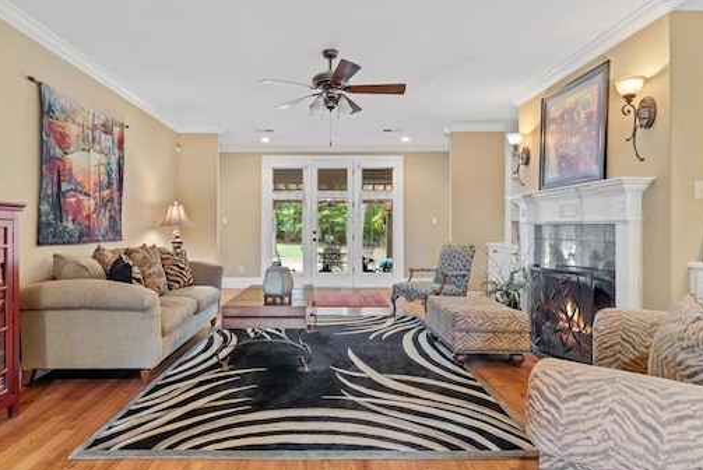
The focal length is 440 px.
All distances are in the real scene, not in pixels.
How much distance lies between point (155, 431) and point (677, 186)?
355 centimetres

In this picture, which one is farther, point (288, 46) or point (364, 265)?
point (364, 265)

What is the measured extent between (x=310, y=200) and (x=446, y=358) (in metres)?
4.58

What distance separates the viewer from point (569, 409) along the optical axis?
3.95 feet

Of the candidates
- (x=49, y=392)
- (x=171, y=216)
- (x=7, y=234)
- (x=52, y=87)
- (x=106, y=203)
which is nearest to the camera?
(x=7, y=234)

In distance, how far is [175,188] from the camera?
20.8ft

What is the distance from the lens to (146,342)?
304cm

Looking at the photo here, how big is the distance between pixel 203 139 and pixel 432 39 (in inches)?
161

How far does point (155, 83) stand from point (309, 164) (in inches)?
139

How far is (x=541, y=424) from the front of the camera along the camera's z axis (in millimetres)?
1250

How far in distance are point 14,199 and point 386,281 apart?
574 cm

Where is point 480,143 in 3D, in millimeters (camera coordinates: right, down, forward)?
(1839, -1320, 6458)

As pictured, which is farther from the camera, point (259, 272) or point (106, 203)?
point (259, 272)

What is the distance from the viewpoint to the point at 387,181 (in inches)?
307

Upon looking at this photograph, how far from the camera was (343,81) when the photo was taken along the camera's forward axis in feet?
10.8

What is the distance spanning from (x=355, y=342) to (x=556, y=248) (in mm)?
2040

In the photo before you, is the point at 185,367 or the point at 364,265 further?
the point at 364,265

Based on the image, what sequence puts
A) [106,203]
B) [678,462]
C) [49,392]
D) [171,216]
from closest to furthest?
[678,462] → [49,392] → [106,203] → [171,216]

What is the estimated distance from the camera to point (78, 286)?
2.93 meters

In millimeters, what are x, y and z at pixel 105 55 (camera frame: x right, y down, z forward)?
(-2114, -1541, 3675)

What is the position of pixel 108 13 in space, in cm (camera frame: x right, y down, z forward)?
(-167, -152, 293)

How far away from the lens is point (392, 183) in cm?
778

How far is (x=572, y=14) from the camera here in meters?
3.16
